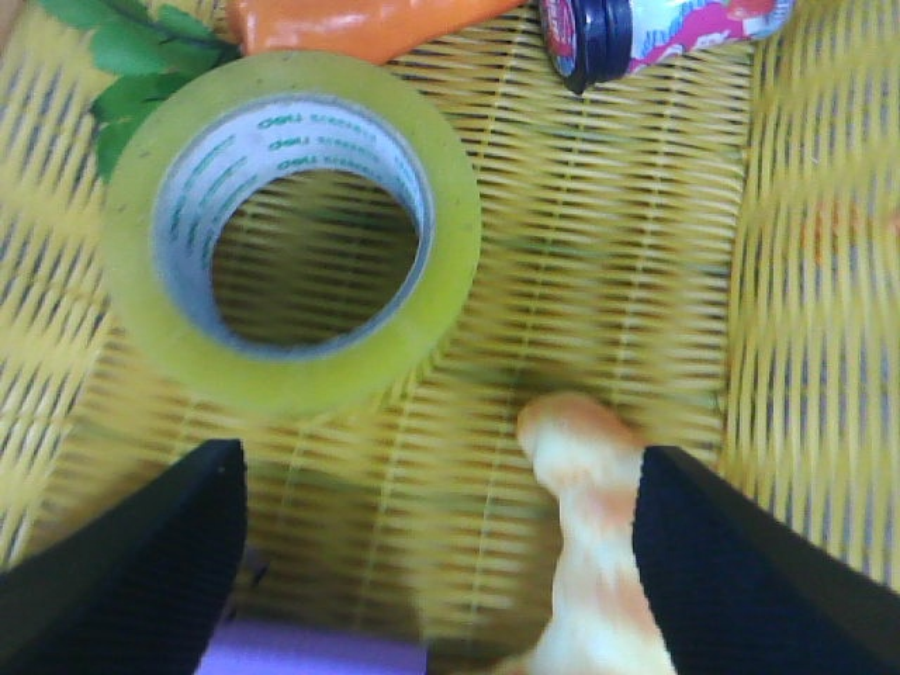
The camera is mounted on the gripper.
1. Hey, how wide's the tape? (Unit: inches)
4.3 inches.
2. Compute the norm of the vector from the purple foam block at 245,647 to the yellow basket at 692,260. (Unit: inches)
7.6 inches.
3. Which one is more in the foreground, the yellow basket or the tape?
The tape.
